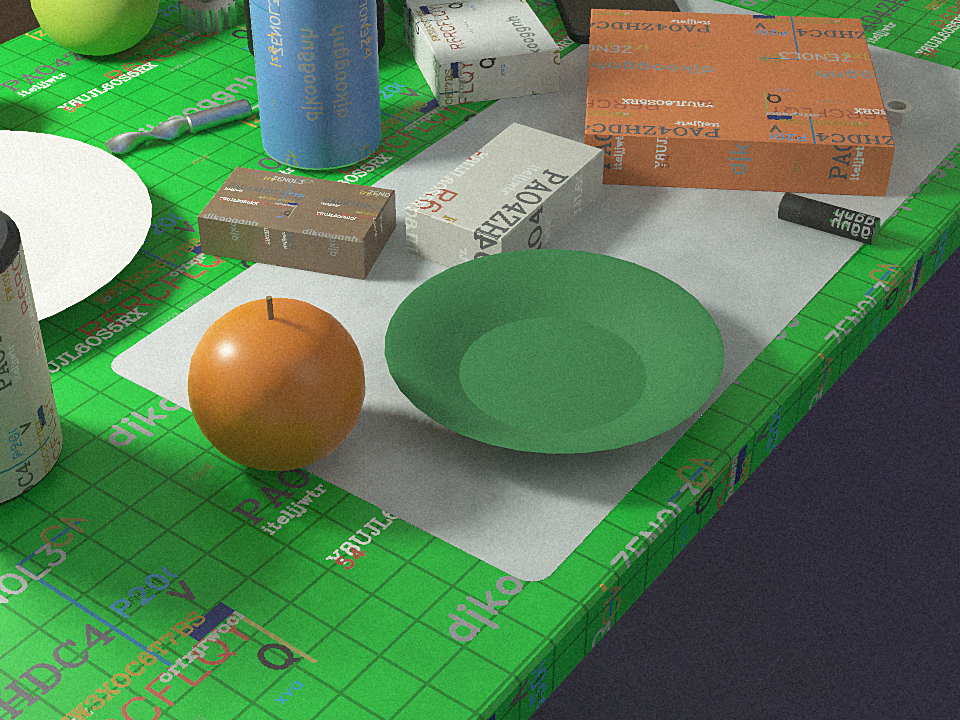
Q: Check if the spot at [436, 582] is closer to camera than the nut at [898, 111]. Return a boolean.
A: true
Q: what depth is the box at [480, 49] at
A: roughly 89 cm
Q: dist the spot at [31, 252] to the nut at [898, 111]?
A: roughly 48 cm
